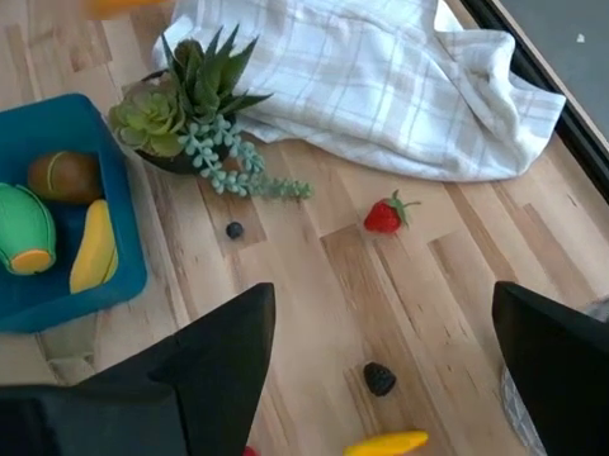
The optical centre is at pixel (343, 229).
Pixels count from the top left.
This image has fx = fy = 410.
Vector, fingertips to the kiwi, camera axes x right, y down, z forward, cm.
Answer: -25.8, -6.6, 24.1
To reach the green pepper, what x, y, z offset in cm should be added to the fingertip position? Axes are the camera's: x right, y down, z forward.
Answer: -28.8, -2.1, 22.7
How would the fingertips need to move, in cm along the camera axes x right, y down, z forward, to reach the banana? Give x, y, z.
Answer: -22.8, -0.4, 23.5
